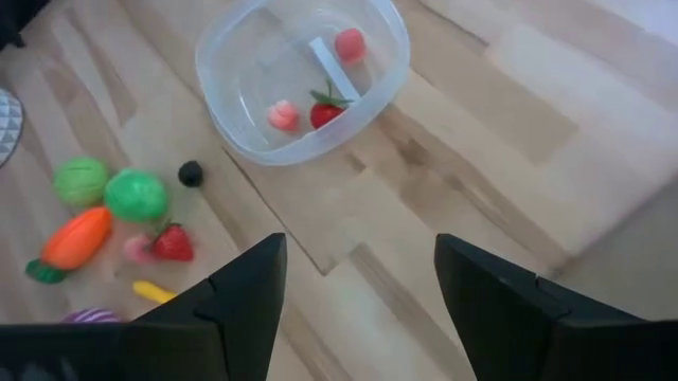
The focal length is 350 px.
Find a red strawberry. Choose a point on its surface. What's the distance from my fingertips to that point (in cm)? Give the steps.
Where the fingertips would meet: at (370, 250), depth ~ 10.9 cm
Red strawberry: at (171, 247), depth ~ 30.0 cm
Forward = object depth - fingertip depth = 30.0 - 10.9 = 19.1 cm
Right of the fingertips ~ -15.6 cm
Down from the fingertips ~ 3.0 cm
Distance = sqrt(forward**2 + right**2 + down**2) = sqrt(19.1**2 + (-15.6)**2 + 3.0**2) = 24.8 cm
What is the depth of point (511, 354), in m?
0.070
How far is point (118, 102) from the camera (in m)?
0.405
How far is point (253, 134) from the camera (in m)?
0.334
